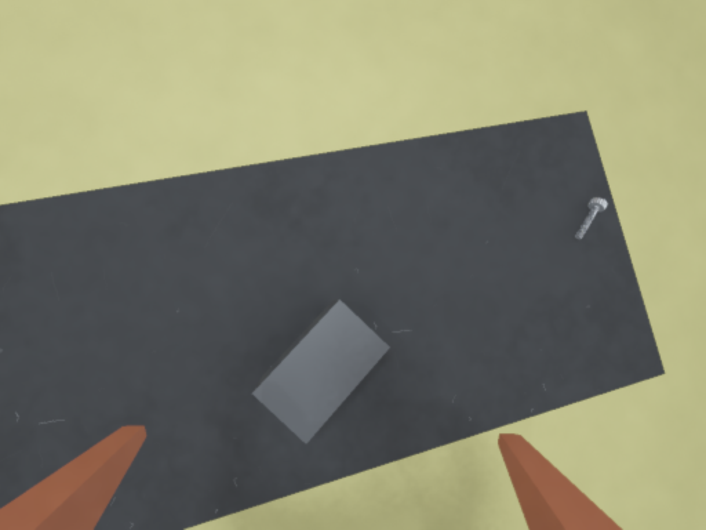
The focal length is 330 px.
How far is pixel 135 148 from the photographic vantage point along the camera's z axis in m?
0.23

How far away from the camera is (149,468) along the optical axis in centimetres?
20.9

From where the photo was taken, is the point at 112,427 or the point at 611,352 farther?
the point at 611,352

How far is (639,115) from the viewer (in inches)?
11.47

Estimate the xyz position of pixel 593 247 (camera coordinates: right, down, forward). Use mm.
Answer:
(197, -14, 270)

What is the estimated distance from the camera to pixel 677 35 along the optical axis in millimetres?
308

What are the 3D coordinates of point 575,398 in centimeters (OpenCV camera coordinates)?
(17.1, 10.2, 25.3)

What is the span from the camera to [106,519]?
0.20m

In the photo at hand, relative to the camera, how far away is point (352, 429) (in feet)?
0.75

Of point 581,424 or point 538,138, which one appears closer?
point 581,424

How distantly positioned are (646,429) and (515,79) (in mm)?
301

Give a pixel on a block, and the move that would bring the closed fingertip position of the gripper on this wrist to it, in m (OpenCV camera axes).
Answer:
[320,370], offset (-0.008, 0.006, 0.081)

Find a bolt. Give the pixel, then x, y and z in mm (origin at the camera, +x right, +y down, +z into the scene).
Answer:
[594, 209], at (195, -45, 265)

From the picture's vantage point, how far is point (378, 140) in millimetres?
255

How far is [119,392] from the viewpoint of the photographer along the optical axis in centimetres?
21.1

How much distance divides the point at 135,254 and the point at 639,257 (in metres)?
0.39

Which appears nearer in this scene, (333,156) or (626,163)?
(333,156)

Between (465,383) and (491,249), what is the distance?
0.10 m

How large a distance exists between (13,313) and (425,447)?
0.28 m
